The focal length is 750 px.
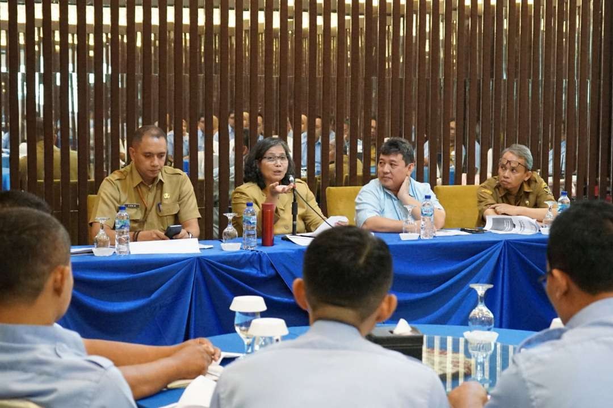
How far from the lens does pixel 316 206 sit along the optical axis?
4.61m

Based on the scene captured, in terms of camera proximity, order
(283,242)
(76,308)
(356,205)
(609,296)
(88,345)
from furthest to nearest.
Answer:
(356,205) → (283,242) → (76,308) → (88,345) → (609,296)

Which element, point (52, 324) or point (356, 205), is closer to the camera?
point (52, 324)

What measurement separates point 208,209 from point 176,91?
35.0 inches

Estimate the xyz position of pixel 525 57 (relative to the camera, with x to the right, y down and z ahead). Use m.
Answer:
(1.79, -1.20, 6.12)

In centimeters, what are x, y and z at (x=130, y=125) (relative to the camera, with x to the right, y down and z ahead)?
(-126, -56, 537)

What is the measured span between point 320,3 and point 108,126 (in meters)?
1.90

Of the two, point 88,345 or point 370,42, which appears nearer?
point 88,345

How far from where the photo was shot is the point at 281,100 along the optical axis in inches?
223

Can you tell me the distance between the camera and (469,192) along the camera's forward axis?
5.18m

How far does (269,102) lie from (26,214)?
429cm

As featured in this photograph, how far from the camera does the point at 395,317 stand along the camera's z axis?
3.75m

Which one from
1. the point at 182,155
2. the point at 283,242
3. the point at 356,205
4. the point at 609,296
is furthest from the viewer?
the point at 182,155

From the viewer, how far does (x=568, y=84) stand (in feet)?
20.5

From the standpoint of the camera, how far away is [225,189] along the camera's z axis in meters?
5.58

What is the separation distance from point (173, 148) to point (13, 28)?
135cm

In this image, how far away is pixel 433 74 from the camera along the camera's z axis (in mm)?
5941

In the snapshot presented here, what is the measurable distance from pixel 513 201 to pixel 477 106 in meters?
1.47

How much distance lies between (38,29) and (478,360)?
4380 mm

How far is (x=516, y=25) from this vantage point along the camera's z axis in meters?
6.09

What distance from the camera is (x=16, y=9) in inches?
201

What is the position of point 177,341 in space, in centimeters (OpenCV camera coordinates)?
(-59, 63, 342)

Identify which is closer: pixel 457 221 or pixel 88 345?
pixel 88 345
